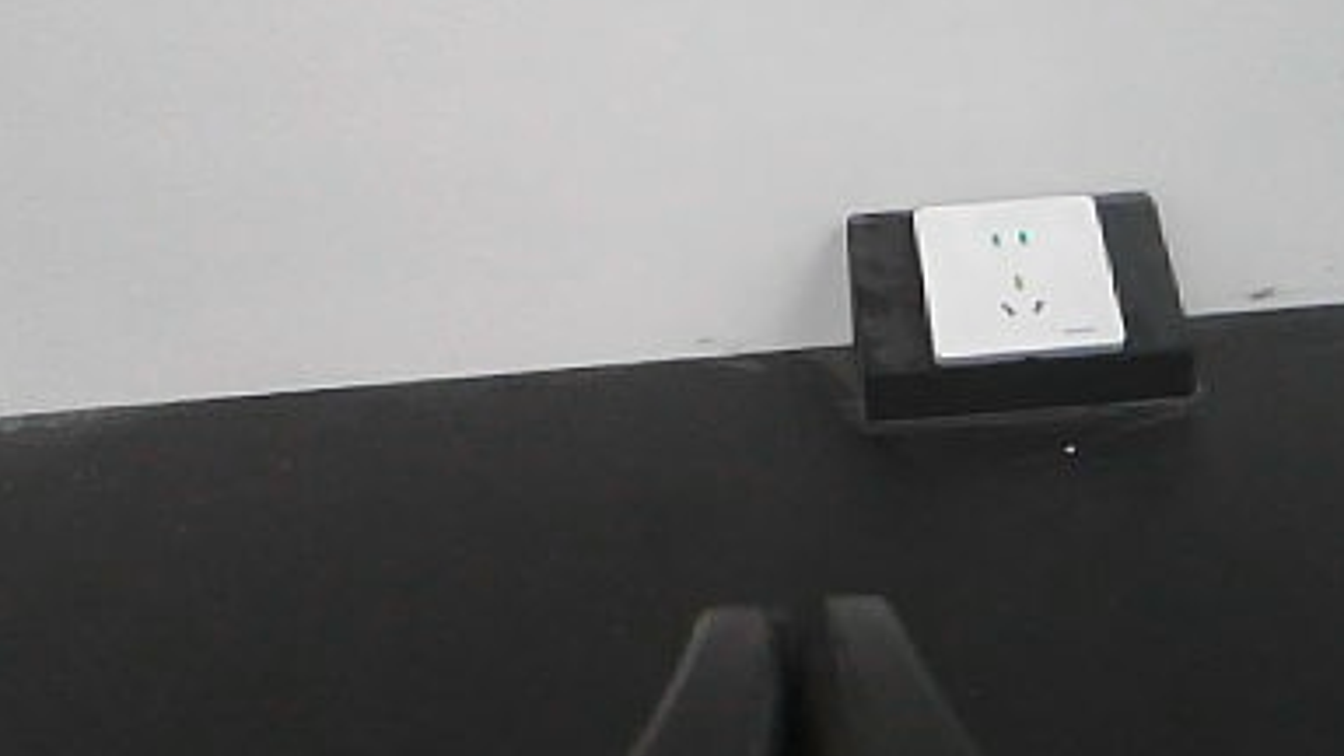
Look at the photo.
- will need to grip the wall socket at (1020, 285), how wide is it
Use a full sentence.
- For the wall socket at (1020, 285), the width is 0.085 m.
